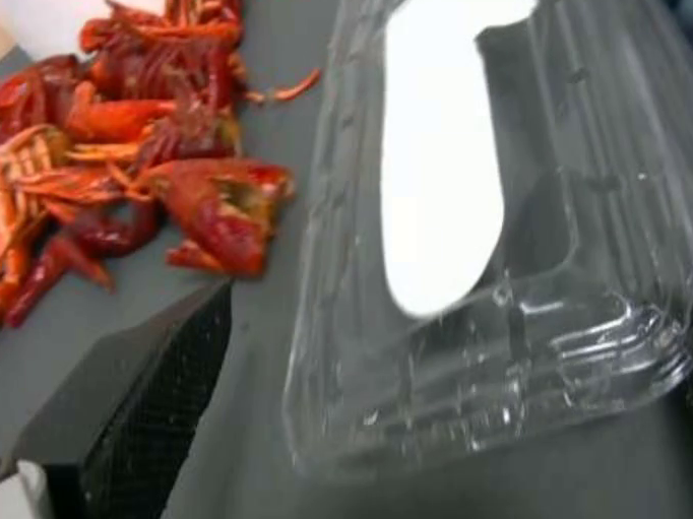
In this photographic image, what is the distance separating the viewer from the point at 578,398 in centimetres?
10.6

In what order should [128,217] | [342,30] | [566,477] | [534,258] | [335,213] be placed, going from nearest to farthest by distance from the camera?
[566,477] < [534,258] < [335,213] < [128,217] < [342,30]

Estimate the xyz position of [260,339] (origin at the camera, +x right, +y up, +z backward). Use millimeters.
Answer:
(-26, -19, -157)

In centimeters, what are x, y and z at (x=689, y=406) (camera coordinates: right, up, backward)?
(7.1, -2.3, -9.4)

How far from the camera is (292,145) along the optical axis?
0.683 ft

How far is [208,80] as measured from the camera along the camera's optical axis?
22.1 cm

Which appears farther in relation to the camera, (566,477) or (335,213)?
(335,213)

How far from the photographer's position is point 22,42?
35.0 cm

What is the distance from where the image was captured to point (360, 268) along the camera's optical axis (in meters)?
0.15

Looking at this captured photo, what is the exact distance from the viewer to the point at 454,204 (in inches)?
5.74

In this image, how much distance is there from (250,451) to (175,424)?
46 millimetres

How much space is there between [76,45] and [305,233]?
0.800 ft

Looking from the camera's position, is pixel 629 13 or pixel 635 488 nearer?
pixel 635 488

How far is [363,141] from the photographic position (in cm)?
18.4

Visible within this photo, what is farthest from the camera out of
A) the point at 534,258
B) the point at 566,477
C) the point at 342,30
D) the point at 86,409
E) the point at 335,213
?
the point at 342,30

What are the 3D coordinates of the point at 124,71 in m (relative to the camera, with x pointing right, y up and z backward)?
(-0.110, 0.070, -0.259)

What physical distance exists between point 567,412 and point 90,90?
24.1 centimetres

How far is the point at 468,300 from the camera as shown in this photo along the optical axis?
128 mm

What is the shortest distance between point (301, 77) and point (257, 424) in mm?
139

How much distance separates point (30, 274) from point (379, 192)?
5.86 inches

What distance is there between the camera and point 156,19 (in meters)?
0.31

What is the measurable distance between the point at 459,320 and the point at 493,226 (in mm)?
24

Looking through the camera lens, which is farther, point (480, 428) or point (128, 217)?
point (128, 217)
